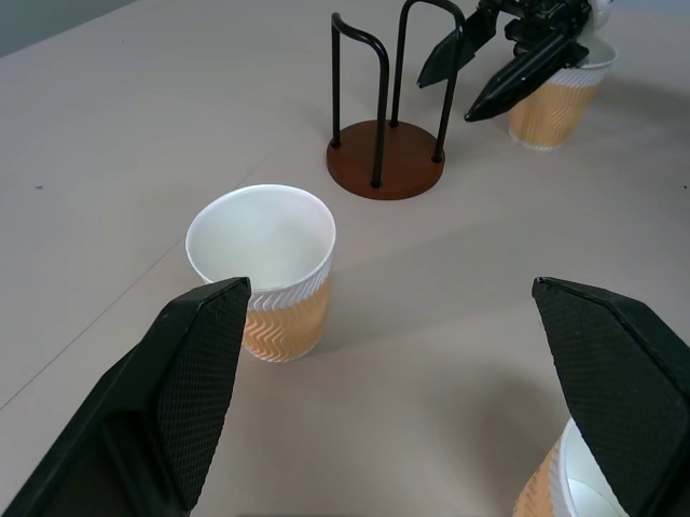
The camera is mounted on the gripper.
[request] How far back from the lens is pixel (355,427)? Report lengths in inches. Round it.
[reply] Around 9 inches.
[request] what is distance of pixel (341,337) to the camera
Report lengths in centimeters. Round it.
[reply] Around 27 centimeters.
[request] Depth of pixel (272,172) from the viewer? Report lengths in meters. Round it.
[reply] Close to 0.37 meters.
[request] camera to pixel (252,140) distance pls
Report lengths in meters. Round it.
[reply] Roughly 0.40 meters from the viewpoint.
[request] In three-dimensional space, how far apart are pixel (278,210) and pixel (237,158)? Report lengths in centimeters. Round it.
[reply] Best guess: 17 centimeters.
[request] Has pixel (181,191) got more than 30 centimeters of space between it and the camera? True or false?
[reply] True
